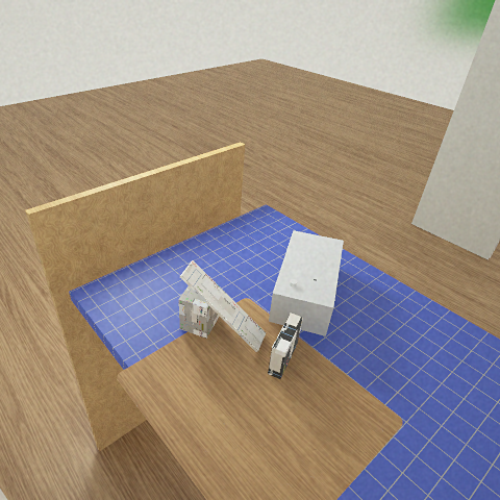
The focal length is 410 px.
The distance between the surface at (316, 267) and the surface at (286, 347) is 22 cm.
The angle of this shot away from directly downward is 53°.
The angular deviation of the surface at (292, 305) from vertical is 0°.
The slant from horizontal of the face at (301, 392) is 0°.
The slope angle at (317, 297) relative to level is 1°.
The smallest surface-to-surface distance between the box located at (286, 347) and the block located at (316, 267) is 3 cm.
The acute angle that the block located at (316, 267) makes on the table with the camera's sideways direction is 75°.
